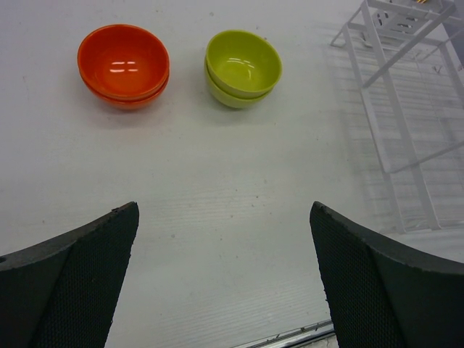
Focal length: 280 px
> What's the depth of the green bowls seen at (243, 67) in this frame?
45.4 cm
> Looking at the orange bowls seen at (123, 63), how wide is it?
11.3 cm
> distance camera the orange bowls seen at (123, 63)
39.2 cm
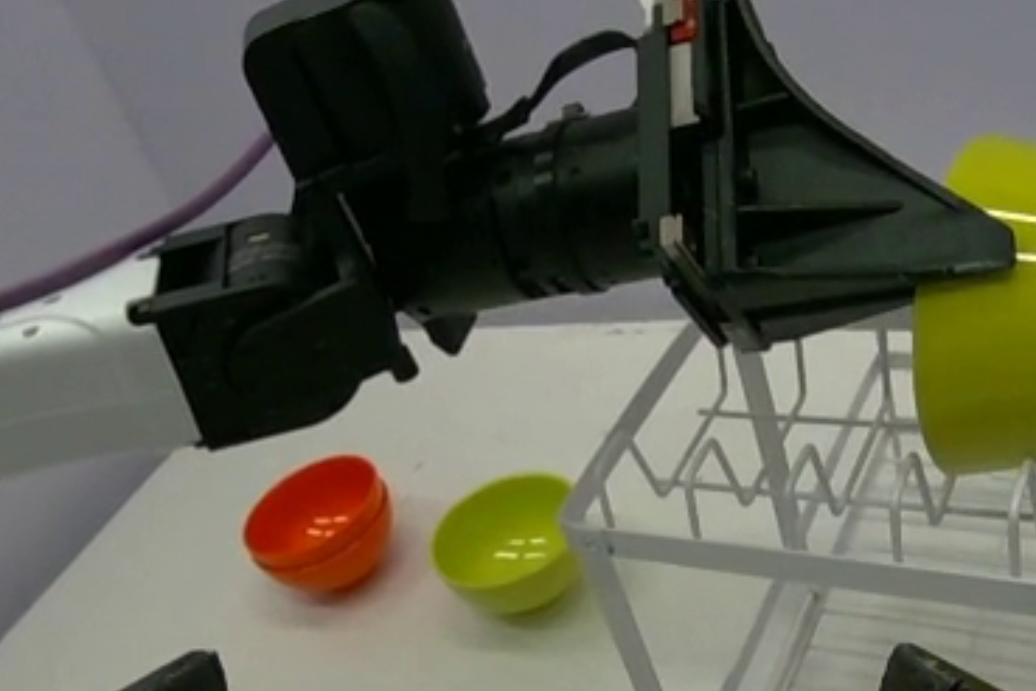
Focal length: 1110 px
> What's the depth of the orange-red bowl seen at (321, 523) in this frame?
85.7 cm
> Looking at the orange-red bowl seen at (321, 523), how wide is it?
10.4 cm
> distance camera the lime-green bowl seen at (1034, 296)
31.8 cm
